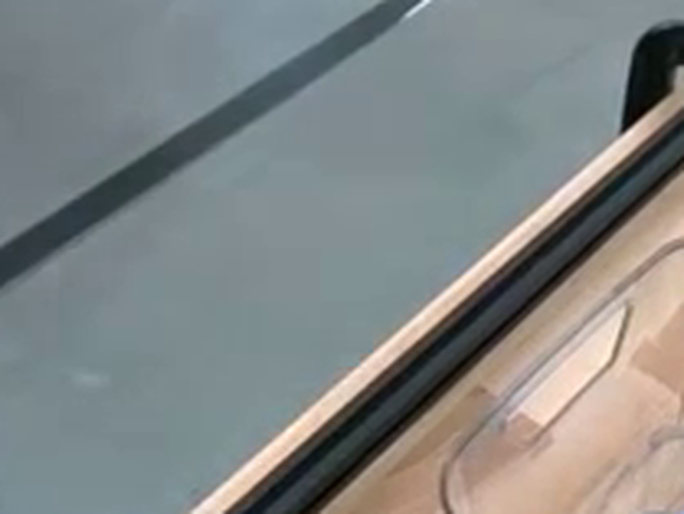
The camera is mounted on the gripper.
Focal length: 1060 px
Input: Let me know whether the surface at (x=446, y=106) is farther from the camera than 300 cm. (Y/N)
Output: N
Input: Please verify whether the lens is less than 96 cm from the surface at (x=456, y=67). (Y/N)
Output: N
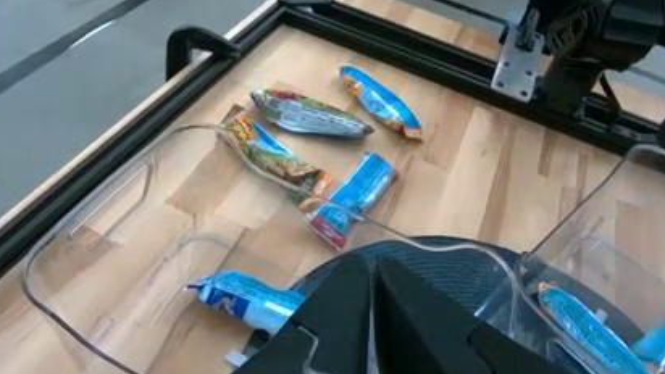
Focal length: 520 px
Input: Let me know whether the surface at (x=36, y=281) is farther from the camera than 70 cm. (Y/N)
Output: N
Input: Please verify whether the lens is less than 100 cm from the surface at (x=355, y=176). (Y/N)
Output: Y
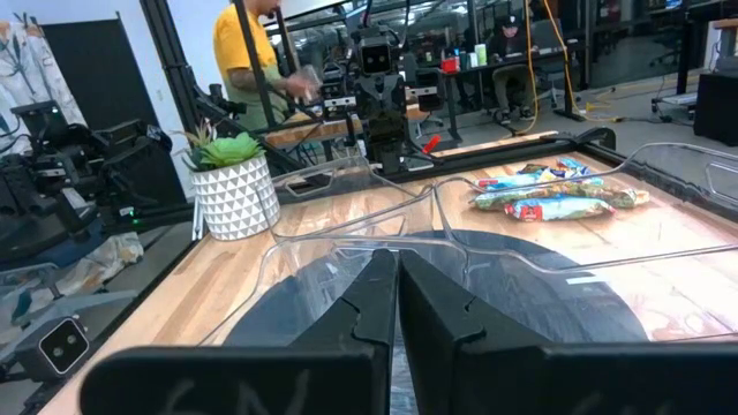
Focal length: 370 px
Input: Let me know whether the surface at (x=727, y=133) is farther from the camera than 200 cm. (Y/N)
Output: Y
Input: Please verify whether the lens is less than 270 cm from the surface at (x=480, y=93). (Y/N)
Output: N
